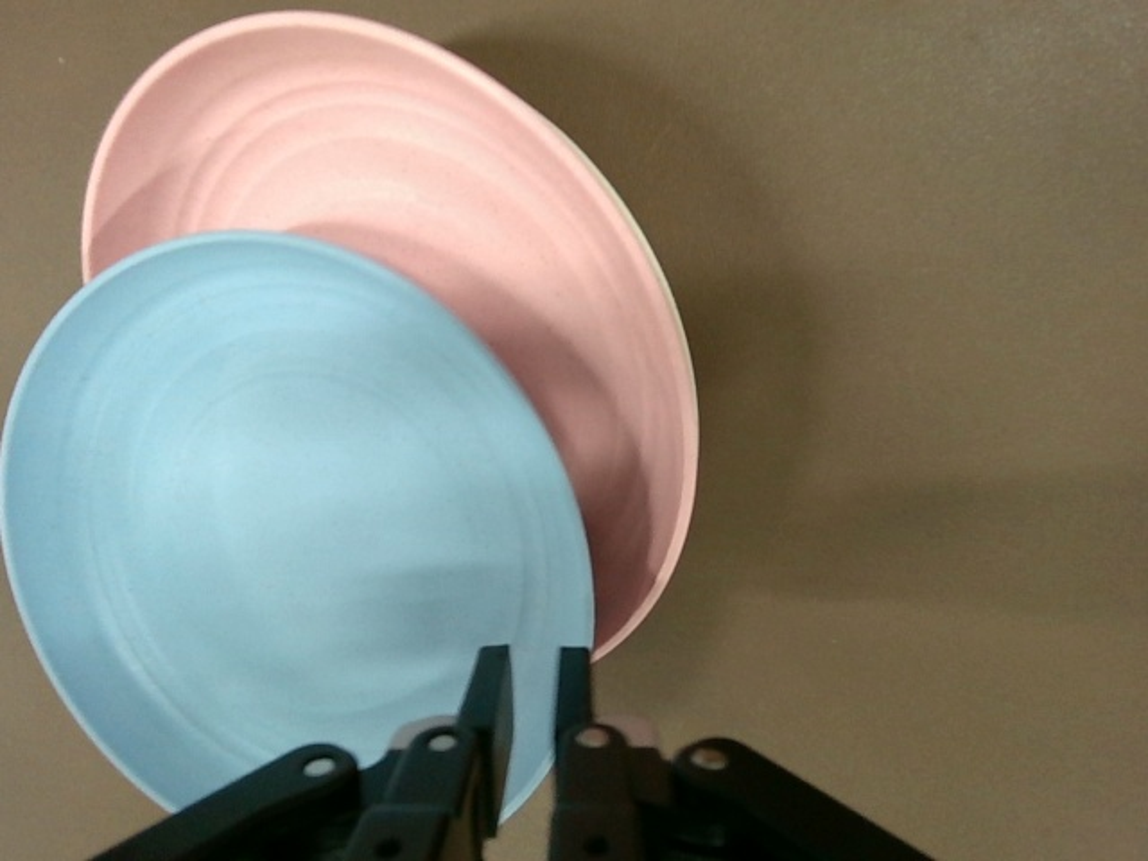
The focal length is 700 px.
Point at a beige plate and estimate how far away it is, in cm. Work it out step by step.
Position in the image: (659, 280)
Opposite edges: (146, 74), (695, 480)
Span in pixels = sqrt((695 - 146)^2 + (480 - 74)^2) = 683 px
Physical span ≈ 16.8 cm
Distance = focal length * physical span / span in pixels = 700 * 16.8 / 683 = 17.2 cm
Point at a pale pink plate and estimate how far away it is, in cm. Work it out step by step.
Position in the image: (413, 198)
Opposite edges: (146, 74), (695, 480)
Span in pixels = sqrt((695 - 146)^2 + (480 - 74)^2) = 683 px
Physical span ≈ 16.8 cm
Distance = focal length * physical span / span in pixels = 700 * 16.8 / 683 = 17.2 cm
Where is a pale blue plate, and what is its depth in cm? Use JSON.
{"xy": [287, 521], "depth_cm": 20.7}
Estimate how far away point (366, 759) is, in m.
0.205
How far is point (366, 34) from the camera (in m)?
0.152
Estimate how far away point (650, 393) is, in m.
0.178
